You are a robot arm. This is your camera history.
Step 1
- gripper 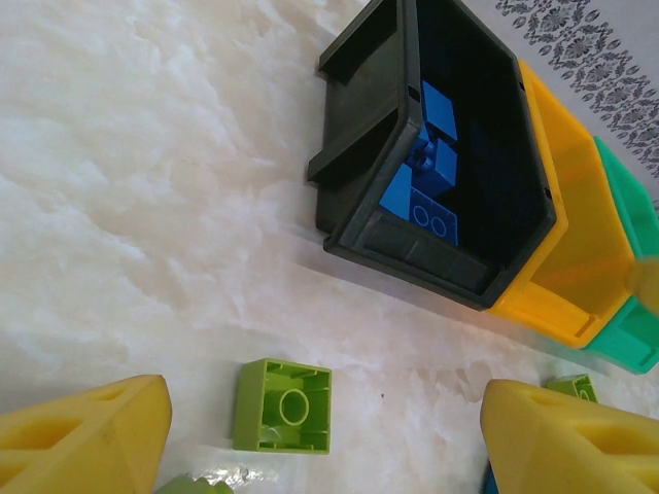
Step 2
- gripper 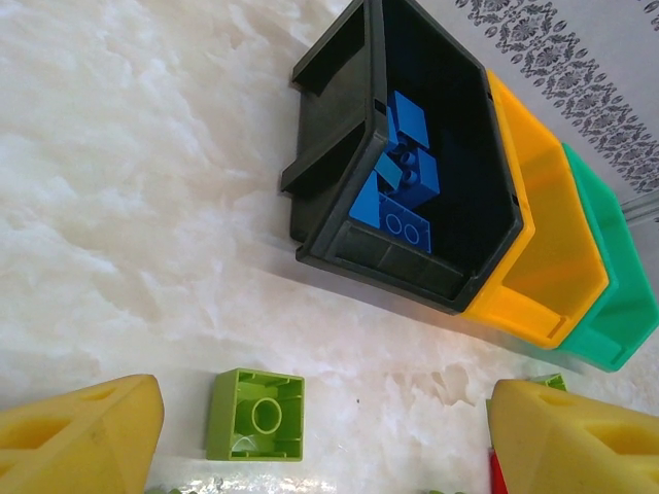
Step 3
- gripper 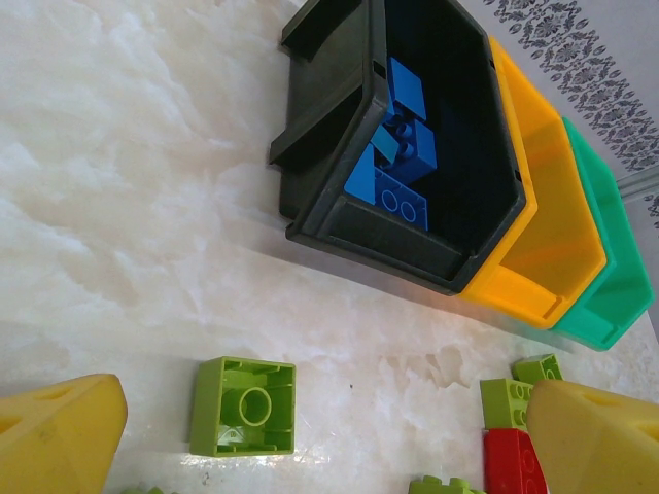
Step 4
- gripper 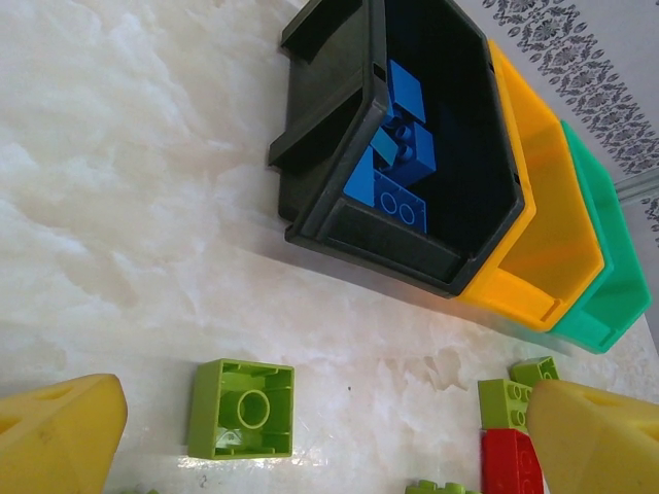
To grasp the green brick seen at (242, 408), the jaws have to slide left.
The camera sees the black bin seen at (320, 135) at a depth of 18.3 cm.
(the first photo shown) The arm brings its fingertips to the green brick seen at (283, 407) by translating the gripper 1.6 cm left, 5.2 cm down and 4.6 cm forward.
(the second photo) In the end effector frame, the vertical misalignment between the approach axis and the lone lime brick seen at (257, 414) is 5.7 cm down.
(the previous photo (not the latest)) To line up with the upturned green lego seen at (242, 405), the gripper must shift left.
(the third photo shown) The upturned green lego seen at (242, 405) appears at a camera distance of 15.1 cm.
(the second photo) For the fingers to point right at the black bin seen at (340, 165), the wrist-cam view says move up.
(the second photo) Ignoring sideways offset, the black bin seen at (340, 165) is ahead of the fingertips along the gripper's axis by 12.3 cm.
